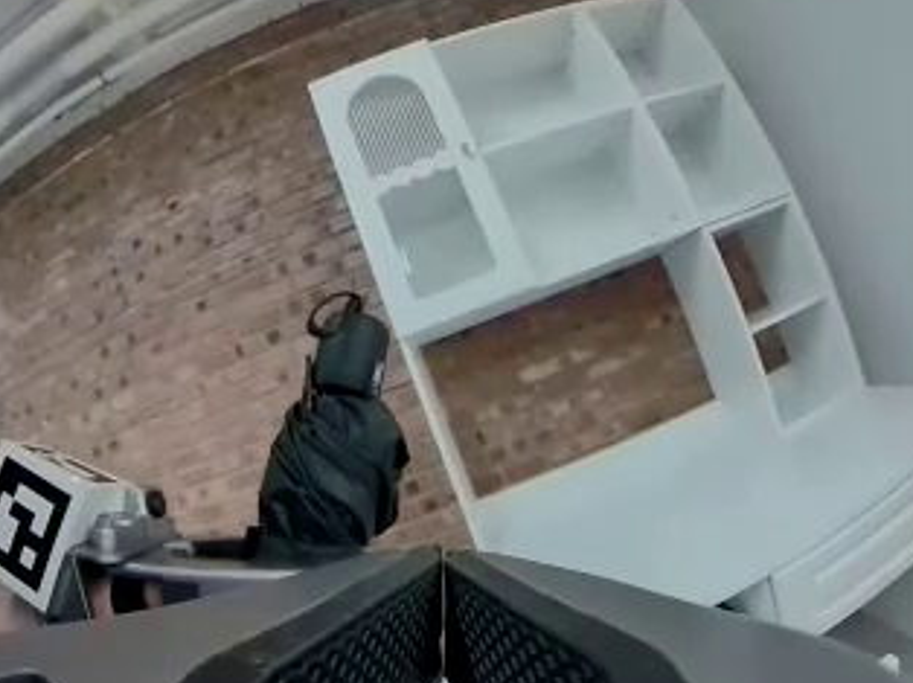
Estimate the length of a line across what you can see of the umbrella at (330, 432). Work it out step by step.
Real size ≈ 6.9 cm
Opposite edges: (284, 419), (407, 454)
Size in the image = sqrt((407 - 284)^2 + (454 - 419)^2) = 128 px
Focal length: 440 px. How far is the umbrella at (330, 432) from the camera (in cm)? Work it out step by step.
Distance from the camera = focal length * real size / size in the image = 440 * 6.9 / 128 = 23.7 cm
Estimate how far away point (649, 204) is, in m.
1.001
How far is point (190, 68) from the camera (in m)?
1.372
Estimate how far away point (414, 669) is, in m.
0.094
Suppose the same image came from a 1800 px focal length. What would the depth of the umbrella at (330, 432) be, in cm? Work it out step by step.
Distance from the camera = focal length * real size / size in the image = 1800 * 6.9 / 128 = 97.0 cm
